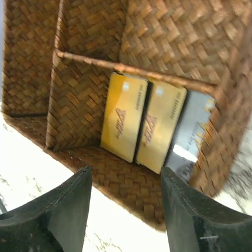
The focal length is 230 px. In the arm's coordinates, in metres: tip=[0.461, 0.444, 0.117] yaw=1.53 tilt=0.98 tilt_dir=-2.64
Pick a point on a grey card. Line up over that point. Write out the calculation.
Grey card: at (191, 131)
Where the gripper would land: (183, 156)
Offset right in the image ≈ 0.009 m
Offset up in the image ≈ 0.023 m
Image right, in the arm's axes = (cos(yaw), sin(yaw)) = (cos(1.53), sin(1.53)) = (0.041, 0.999)
Image up, in the arm's axes = (-sin(yaw), cos(yaw)) = (-0.999, 0.041)
Move = offset right × image right + offset up × image up = 0.009 × (0.041, 0.999) + 0.023 × (-0.999, 0.041) = (-0.023, 0.010) m
Goal = tip + move = (0.461, 0.444) + (-0.023, 0.010) = (0.438, 0.454) m
Distance to move = √((-0.023)² + 0.010²) = 0.025 m
Lined up before the move (within 0.02 m)? 0.025 ≥ 0.02, so no
